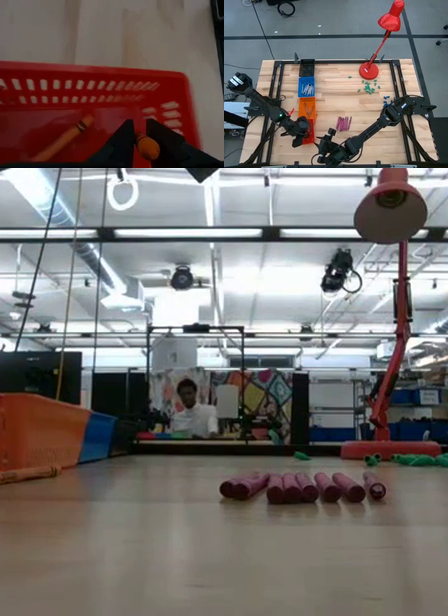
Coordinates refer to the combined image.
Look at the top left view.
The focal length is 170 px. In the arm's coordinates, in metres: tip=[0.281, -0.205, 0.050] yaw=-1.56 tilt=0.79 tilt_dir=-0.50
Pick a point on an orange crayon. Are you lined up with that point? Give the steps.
Orange crayon: pixel (145, 147)
Spot straight below the gripper: (111, 135)
Offset right in the image ≈ -0.017 m (as if seen from straight overhead; perspective puts the point's pixel right of the landing spot)
Offset up in the image ≈ -0.013 m
Image right, in the arm's axes = (cos(yaw), sin(yaw)) = (cos(-1.56), sin(-1.56)) = (0.011, -1.000)
Image up, in the arm's axes = (-sin(yaw), cos(yaw)) = (1.000, 0.011)
Move = offset right * image right + offset up * image up = -0.017 * (0.011, -1.000) + (-0.013) * (1.000, 0.011) = (-0.013, 0.017) m
Goal = tip + move = (0.281, -0.205) + (-0.013, 0.017) = (0.268, -0.188) m
Distance to move = sqrt((-0.013)^2 + 0.017^2) = 0.021 m
Lined up (within 0.02 m)? 0.021 >= 0.02, so no
